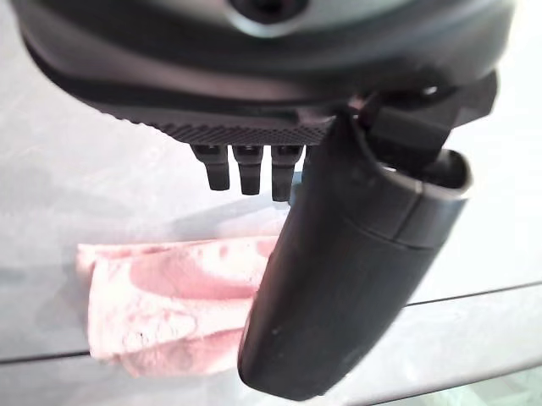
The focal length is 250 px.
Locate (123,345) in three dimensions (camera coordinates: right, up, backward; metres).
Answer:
(-0.188, -0.170, -0.324)

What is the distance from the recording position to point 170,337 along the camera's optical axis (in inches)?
13.47

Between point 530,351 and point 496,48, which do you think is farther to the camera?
point 530,351

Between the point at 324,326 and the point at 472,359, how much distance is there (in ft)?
2.59

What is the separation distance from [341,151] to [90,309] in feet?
1.34

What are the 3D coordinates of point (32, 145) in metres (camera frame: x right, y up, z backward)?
(-0.331, 0.092, -0.351)

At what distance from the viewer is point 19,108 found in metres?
0.34

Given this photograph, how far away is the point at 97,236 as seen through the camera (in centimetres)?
38.7

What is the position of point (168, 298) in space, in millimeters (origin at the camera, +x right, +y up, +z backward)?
(-148, -123, -365)

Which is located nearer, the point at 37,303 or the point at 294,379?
the point at 294,379

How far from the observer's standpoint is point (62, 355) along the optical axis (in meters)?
0.41

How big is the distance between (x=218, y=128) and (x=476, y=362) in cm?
83.5

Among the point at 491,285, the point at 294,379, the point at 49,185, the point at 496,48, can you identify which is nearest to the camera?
the point at 496,48

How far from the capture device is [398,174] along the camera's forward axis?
4.6 centimetres

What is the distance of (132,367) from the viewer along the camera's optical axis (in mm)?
380

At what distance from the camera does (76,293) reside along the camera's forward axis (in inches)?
15.59

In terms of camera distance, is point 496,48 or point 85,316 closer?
point 496,48

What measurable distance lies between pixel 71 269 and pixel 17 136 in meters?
0.20

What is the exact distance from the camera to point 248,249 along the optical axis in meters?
0.38

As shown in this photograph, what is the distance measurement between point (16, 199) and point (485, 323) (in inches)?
36.57

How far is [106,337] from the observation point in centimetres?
32.1

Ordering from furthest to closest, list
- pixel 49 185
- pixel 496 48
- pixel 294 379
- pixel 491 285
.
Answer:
pixel 491 285
pixel 49 185
pixel 294 379
pixel 496 48

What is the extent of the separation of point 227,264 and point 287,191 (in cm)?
23.2
